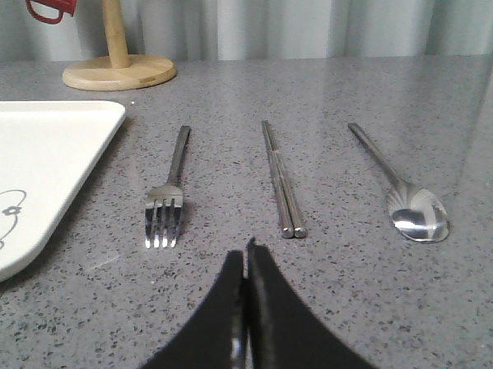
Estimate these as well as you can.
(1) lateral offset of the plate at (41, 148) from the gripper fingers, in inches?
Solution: 7.1 in to the left
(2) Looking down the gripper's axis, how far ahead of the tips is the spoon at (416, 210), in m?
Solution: about 0.139 m
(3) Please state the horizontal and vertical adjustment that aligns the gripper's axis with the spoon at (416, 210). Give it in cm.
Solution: 10.9 cm to the right, 4.7 cm down
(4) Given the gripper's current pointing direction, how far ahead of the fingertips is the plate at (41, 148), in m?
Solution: about 0.242 m
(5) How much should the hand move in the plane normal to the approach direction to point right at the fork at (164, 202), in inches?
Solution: 2.1 in to the left, 1.7 in down
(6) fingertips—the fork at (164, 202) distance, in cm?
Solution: about 15.7 cm
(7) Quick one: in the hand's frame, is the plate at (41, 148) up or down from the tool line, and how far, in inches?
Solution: 1.5 in down
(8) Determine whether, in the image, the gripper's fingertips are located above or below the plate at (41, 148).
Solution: below
